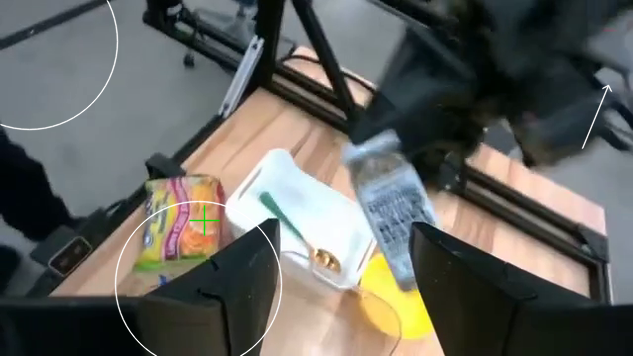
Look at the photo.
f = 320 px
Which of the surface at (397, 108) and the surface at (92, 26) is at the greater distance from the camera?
surface at (92, 26)
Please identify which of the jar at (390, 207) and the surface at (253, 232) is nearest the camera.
surface at (253, 232)
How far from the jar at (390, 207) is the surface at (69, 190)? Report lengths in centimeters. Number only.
148.6
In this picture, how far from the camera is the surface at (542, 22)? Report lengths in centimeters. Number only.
18.5
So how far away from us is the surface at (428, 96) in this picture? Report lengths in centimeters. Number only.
19.2
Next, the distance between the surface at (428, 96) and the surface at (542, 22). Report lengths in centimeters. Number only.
7.7
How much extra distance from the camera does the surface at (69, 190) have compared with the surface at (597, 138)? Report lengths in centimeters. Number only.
109.2
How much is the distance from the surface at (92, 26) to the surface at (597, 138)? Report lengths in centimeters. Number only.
227.4
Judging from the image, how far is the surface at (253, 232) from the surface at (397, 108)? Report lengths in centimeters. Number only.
14.1
